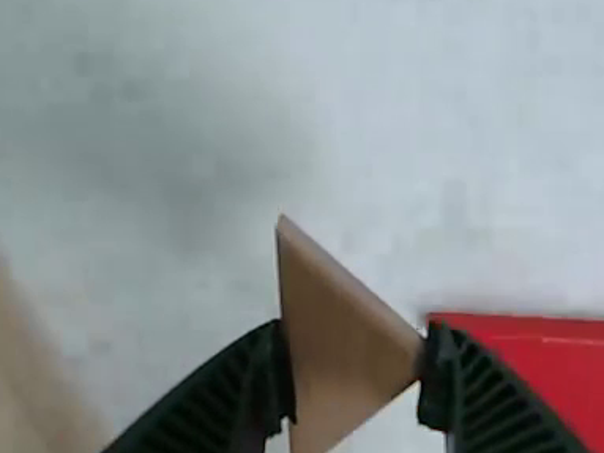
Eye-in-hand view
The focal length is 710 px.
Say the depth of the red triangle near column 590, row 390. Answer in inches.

The depth is 6.3 in.

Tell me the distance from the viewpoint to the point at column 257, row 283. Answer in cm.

It's about 16.6 cm away.

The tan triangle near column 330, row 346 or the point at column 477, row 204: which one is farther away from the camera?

The point at column 477, row 204 is the more distant one.

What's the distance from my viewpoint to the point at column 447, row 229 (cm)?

About 15.2 cm from the camera.

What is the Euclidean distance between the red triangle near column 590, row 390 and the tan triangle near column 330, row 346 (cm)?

approx 7.8 cm

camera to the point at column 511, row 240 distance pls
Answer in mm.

151 mm from the camera.

